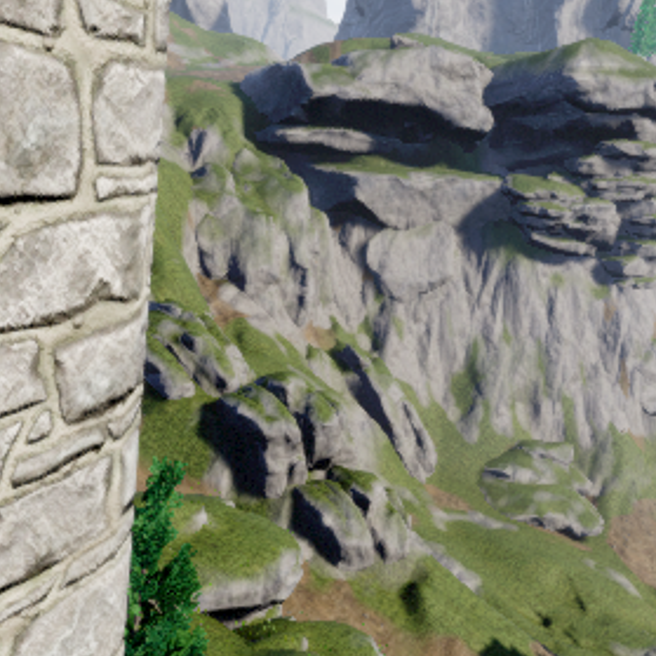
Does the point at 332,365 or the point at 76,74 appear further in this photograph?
the point at 332,365

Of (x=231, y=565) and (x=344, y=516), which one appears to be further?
(x=344, y=516)

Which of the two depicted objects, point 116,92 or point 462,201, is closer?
point 116,92

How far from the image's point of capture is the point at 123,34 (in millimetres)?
4008

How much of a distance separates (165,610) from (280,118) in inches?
2643

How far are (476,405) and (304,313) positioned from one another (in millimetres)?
20223

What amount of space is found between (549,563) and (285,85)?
52642mm

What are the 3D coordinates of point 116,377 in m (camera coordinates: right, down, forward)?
(-1.19, 0.26, 4.70)

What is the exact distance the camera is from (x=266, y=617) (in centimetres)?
3473

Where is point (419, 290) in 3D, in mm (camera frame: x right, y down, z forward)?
(9848, -4139, 76576)

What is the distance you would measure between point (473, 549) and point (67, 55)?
6044 centimetres

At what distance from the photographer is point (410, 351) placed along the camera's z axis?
75.4m

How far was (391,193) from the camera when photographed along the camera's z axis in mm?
75677

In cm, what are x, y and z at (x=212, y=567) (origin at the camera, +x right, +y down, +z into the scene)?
(-406, 894, 3084)

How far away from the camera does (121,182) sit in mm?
4294

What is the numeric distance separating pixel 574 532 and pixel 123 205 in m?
68.4

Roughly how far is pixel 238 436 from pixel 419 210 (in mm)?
39884

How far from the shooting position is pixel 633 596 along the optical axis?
195 ft

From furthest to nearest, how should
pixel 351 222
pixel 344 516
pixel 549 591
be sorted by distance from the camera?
pixel 351 222 → pixel 549 591 → pixel 344 516

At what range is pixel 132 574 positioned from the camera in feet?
47.5

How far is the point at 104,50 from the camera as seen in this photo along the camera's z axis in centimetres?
394

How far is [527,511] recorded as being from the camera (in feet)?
218

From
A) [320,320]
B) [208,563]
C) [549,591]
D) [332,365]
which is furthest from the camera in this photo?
[320,320]
